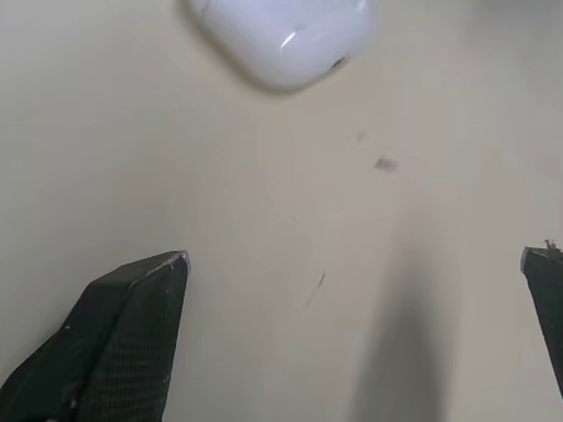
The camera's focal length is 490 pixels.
A string stretched from the case @ [281, 11] to point [157, 347] would measure 9 centimetres.
In the depth comparison of point [259, 78] and point [300, 310], the closer one is point [300, 310].
The depth of the case @ [281, 11] is 13 centimetres.
The camera's distance to point [157, 347] comes out to 8 centimetres.
